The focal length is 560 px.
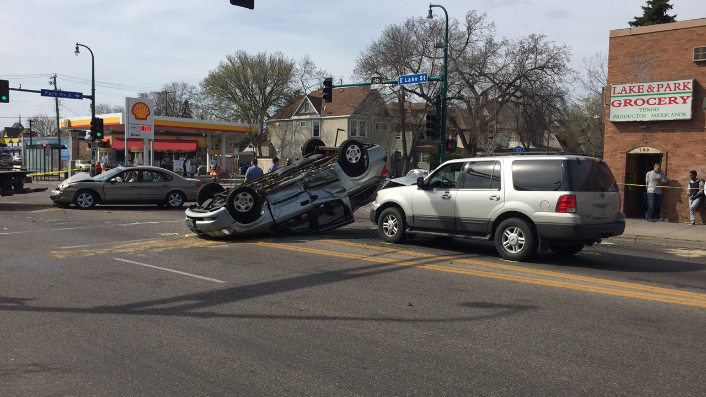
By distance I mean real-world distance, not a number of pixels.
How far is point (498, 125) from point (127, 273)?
42.0 m

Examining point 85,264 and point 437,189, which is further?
point 437,189

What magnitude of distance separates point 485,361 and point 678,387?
1.35 m

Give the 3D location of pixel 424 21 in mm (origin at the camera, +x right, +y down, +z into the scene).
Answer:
(5467, -13428, 42281)

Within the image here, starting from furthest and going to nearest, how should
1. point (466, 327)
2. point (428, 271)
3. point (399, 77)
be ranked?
point (399, 77)
point (428, 271)
point (466, 327)

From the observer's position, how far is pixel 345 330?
525cm

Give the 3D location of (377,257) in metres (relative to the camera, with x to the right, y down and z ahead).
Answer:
(0.41, 0.97, 9.19)

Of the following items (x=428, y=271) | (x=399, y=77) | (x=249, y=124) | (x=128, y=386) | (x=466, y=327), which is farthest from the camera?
(x=249, y=124)

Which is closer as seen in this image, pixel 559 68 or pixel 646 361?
pixel 646 361

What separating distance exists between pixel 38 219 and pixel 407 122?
1513 inches

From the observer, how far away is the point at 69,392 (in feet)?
12.7

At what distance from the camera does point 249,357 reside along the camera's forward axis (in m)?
4.56

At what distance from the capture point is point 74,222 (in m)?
13.9

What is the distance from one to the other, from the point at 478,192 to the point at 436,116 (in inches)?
492

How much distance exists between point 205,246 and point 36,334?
16.9 ft

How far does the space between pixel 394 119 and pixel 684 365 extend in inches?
1792

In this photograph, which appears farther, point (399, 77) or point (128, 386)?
point (399, 77)

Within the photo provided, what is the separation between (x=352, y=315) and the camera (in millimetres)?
5742

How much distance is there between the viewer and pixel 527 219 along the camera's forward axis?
8828 mm

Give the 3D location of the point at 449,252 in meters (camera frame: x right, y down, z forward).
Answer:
(1.71, 0.96, 9.84)

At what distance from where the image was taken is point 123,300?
6414 mm

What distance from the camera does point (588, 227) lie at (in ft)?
27.5

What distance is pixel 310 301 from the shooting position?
630 centimetres
